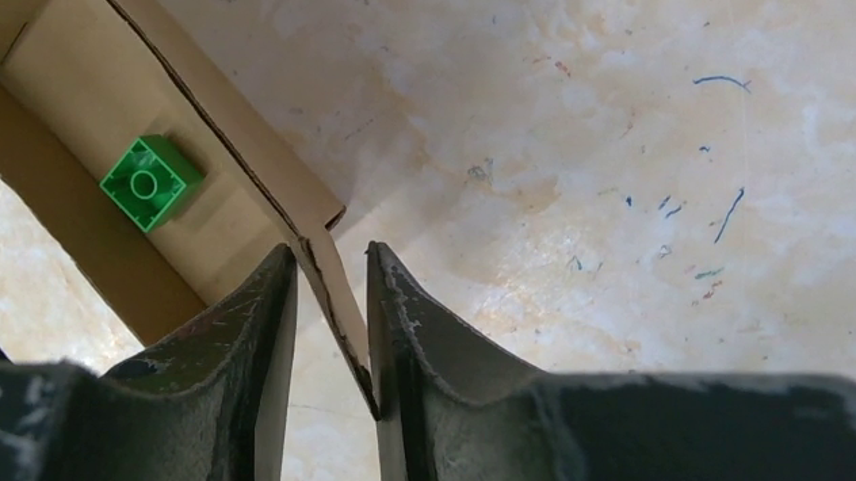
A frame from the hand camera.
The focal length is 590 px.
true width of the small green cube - 37 millimeters
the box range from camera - 291 millimeters
